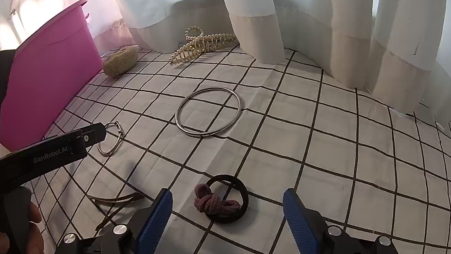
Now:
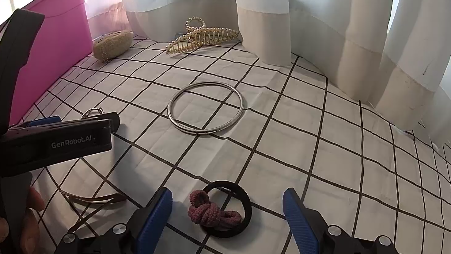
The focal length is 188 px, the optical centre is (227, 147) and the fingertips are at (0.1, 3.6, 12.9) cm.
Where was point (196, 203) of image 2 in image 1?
[200, 195]
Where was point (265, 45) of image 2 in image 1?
[259, 47]
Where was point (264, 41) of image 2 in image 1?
[257, 43]
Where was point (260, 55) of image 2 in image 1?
[256, 56]
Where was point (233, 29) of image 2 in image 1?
[229, 34]
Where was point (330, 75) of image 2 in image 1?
[325, 66]
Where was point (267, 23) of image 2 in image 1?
[256, 26]
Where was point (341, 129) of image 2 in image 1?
[335, 119]
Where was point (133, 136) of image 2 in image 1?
[147, 143]
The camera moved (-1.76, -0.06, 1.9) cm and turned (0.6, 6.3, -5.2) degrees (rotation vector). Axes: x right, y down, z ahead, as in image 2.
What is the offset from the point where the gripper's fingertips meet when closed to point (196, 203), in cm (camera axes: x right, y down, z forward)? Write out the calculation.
Same point in image 1: (200, 195)
Lens distortion: small
With the camera's turn undone = (200, 195) rotated by (-0.6, -6.3, 5.2) degrees = (174, 195)
Disparity in x = 174 − 196 = -22 px
Pixels from centre = 174 − 227 = -53 px
Depth = (focal length × move right − pixels from centre × move ahead) / disparity = (188 × (-1.76) − (-53) × 1.9) / (-22) = (-330.88 − (-100.7)) / (-22) = -230.18 / (-22) = 10.5 cm
Right of the camera ≈ -1.8 cm
Down from the camera ≈ 3.3 cm
From the fingertips = (right, down, depth) − fingertips = (-1.8, 3.3, 10.5) − (0.1, 3.6, 12.9) = (-1.9, -0.3, -2.4) cm
Between the fingers? yes
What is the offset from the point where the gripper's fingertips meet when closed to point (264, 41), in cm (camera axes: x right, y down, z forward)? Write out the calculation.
Same point in image 1: (257, 43)
Lens distortion: large, but it mostly cancels out here
With the camera's turn undone = (257, 43) rotated by (-0.6, -6.3, 5.2) degrees = (245, 49)
Disparity in x = 245 − 264 = -19 px
Pixels from centre = 245 − 227 = 18 px
Depth = (focal length × move right − pixels from centre × move ahead) / disparity = (188 × (-1.76) − 18 × 1.9) / (-19) = (-330.88 − 34.2) / (-19) = -365.08 / (-19) = 19.2 cm
Right of the camera ≈ 4.3 cm
Down from the camera ≈ -12.3 cm
From the fingertips = (right, down, depth) − fingertips = (4.3, -12.3, 19.2) − (0.1, 3.6, 12.9) = (4.2, -15.9, 6.3) cm
Between the fingers? no
